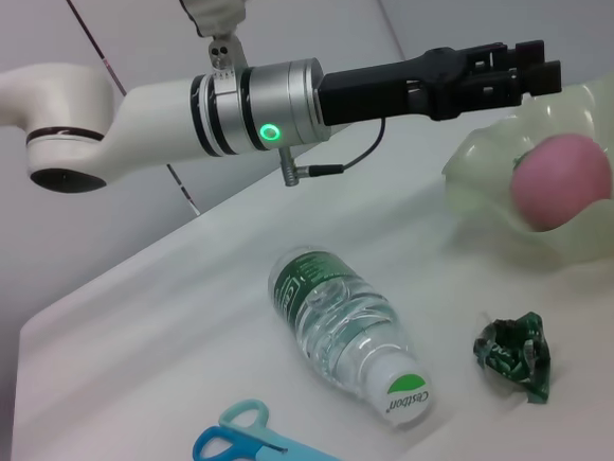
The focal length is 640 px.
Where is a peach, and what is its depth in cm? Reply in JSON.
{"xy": [561, 179], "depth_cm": 41.6}
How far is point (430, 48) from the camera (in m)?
0.828
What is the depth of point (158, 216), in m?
0.825
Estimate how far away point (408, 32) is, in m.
0.852
